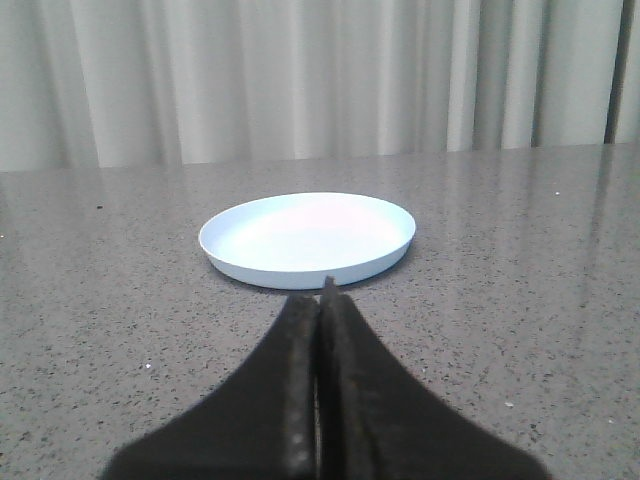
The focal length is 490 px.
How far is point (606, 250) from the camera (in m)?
0.40
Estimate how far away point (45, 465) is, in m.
0.21
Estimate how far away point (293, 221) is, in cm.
48.9
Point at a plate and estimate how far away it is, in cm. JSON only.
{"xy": [296, 239], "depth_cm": 44.7}
